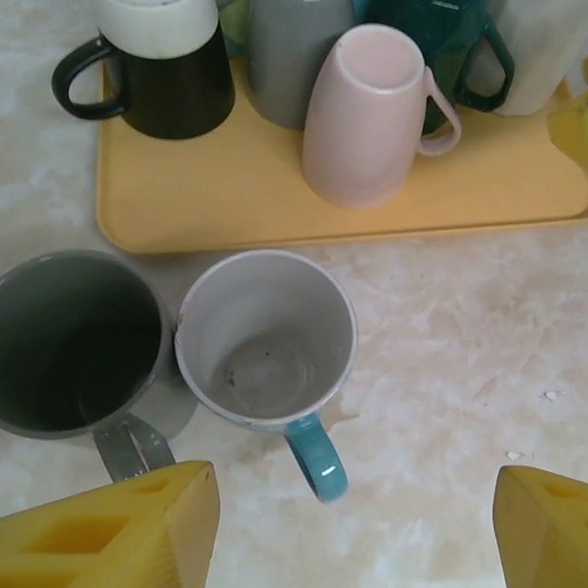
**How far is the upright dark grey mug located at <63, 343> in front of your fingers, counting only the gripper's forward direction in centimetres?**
Approx. 15.3 cm.

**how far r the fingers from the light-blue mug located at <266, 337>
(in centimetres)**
Estimated at 22.4 cm.

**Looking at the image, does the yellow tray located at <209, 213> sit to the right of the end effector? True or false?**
False.

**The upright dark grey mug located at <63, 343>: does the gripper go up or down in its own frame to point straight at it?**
Shift down.

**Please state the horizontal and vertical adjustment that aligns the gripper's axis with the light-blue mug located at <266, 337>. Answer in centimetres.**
Shift 5.6 cm left and 8.2 cm down.

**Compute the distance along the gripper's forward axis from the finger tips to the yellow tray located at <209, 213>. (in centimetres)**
It's 27.5 cm.

